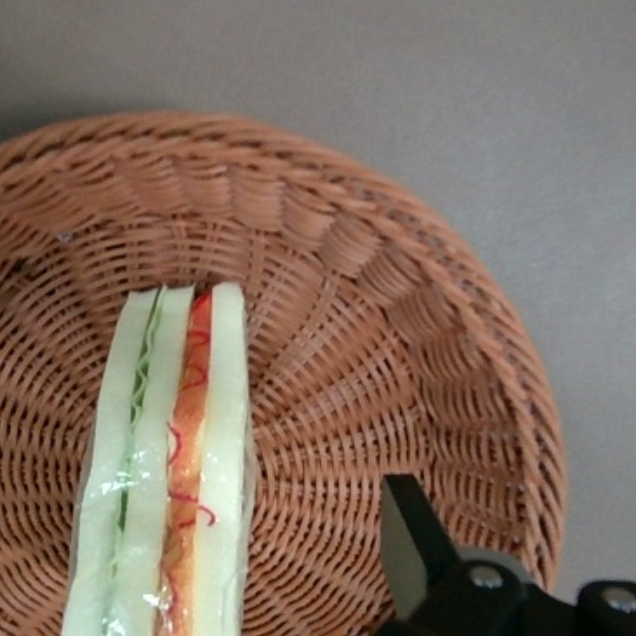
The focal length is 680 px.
Query: is the sandwich at (x=162, y=487) close enough for the fingertips if they can only reach 10 cm? Answer yes or no.
Result: Yes
Query: Which is it in the photo: is the basket at (x=407, y=296) to the left or to the right of the sandwich at (x=162, y=487)?
Result: Right
Query: Within the camera frame, is the basket at (x=407, y=296) situated up or down from the sandwich at (x=162, y=487)?
Result: Up
